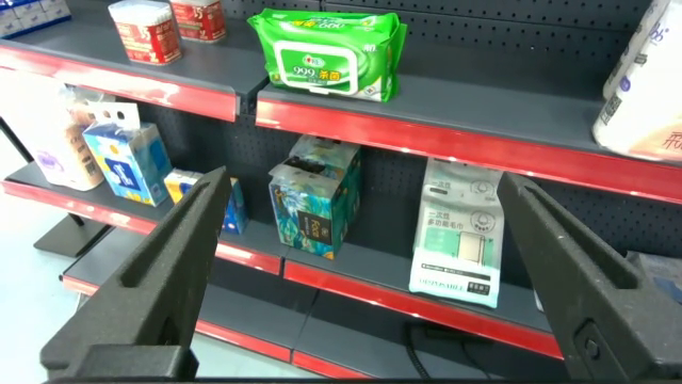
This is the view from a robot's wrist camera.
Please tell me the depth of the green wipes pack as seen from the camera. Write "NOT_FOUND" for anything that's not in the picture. Somewhere near 442 millimeters.
